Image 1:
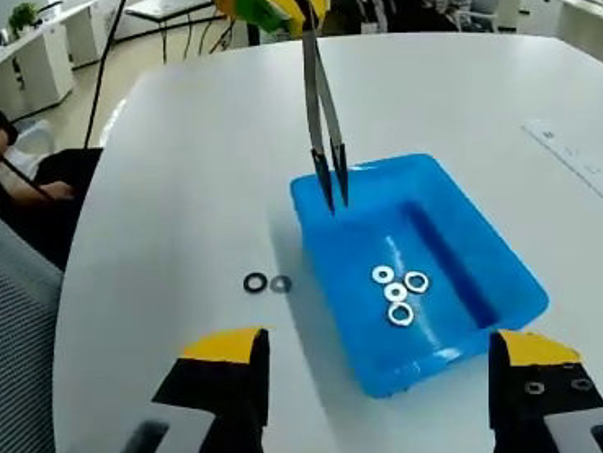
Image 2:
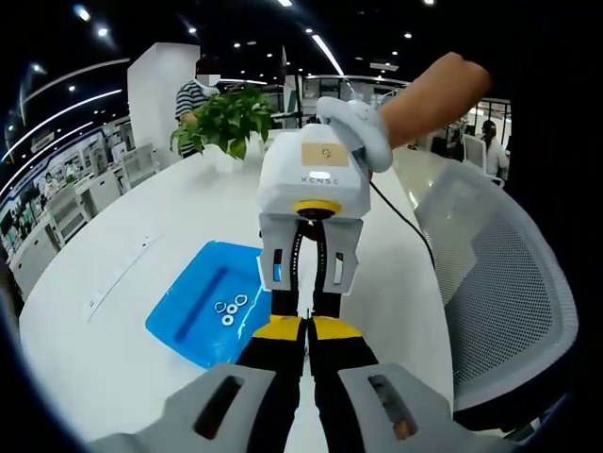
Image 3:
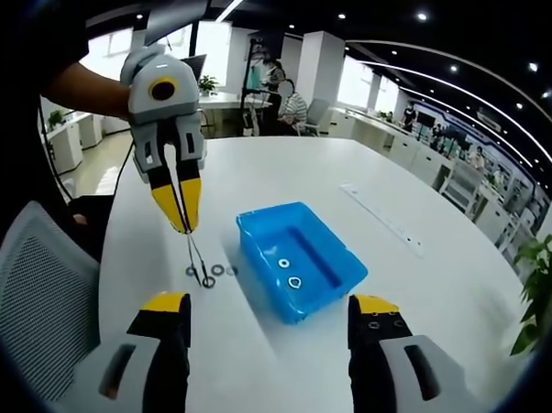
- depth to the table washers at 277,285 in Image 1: 10.3 inches.
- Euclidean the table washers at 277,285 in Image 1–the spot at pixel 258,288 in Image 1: 0.6 inches.
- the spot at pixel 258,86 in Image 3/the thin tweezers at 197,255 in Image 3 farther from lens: The spot at pixel 258,86 in Image 3.
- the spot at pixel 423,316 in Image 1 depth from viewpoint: 8.9 inches.
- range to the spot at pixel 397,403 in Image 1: 7.5 inches.
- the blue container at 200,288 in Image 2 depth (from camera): 9.9 inches.
